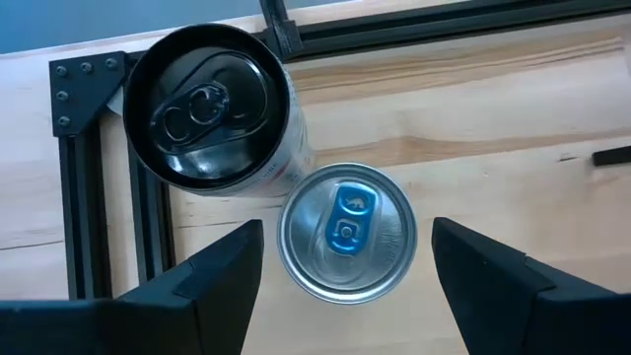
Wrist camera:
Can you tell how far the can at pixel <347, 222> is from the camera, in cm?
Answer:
12.8
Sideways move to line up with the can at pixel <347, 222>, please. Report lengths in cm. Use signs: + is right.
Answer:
0.2
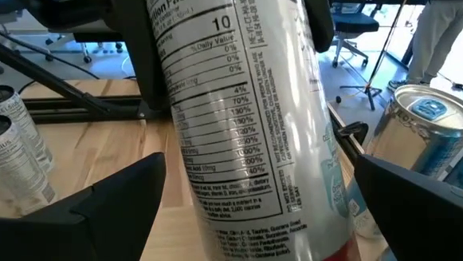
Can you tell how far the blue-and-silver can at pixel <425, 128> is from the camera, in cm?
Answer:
16.4
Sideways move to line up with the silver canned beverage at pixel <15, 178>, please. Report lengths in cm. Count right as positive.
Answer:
-30.4
